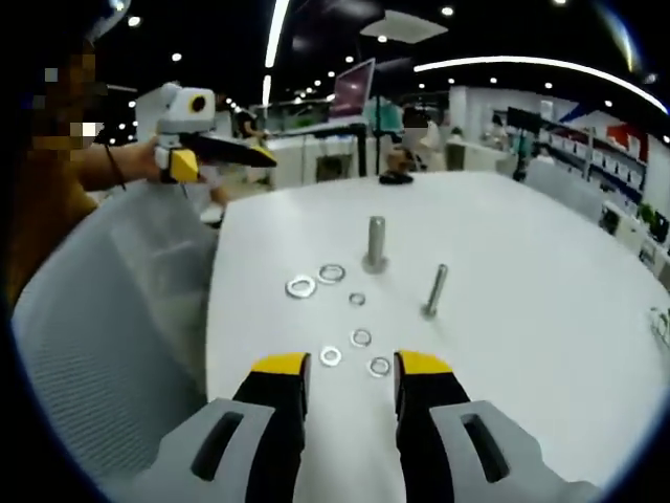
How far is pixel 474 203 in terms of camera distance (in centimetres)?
47.3

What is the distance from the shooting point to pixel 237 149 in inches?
9.07

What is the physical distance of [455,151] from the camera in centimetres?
260.0

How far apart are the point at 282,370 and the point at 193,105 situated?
312mm

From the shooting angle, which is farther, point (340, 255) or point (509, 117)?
point (509, 117)

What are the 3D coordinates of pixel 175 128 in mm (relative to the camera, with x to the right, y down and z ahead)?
(-205, -157, 181)

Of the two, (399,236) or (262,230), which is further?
(262,230)

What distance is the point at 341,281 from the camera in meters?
0.257

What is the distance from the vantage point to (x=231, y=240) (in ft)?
1.167

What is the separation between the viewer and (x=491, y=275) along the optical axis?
250mm

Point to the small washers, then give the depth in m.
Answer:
(362, 337), 0.190 m

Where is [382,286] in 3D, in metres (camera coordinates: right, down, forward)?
(0.046, 0.035, 0.247)

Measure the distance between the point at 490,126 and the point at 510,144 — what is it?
0.512 meters

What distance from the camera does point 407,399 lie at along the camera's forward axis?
68 mm

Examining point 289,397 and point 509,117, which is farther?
point 509,117

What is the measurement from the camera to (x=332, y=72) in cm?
358.6

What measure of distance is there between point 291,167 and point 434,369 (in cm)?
256.4

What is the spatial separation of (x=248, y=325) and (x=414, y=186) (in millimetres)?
545
